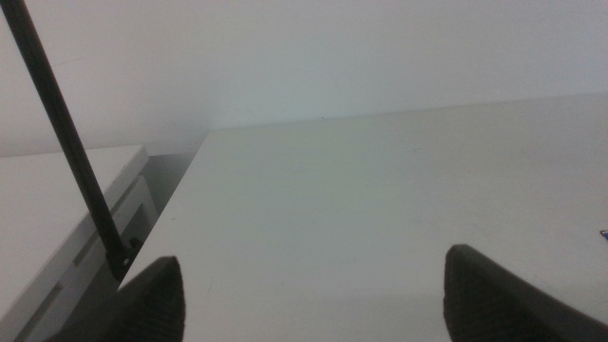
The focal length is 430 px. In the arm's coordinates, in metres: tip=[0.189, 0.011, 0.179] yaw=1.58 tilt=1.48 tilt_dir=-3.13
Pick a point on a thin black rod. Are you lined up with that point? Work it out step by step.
Thin black rod: at (66, 142)
Going straight down, the gripper lands: below the image
Error right in the image ≈ -0.240 m
Error up in the image ≈ 0.300 m
Image right, in the arm's axes = (cos(yaw), sin(yaw)) = (cos(1.58), sin(1.58)) = (-0.009, 1.000)
Image up, in the arm's axes = (-sin(yaw), cos(yaw)) = (-1.000, -0.009)
Move = error right * image right + error up * image up = -0.240 * (-0.009, 1.000) + 0.300 * (-1.000, -0.009) = (-0.298, -0.243) m
Goal = tip + move = (0.189, 0.011) + (-0.298, -0.243) = (-0.109, -0.232) m
Distance to move = sqrt((-0.298)^2 + (-0.243)^2) = 0.385 m
Lined up (within 0.02 m)? 0.385 >= 0.02, so no
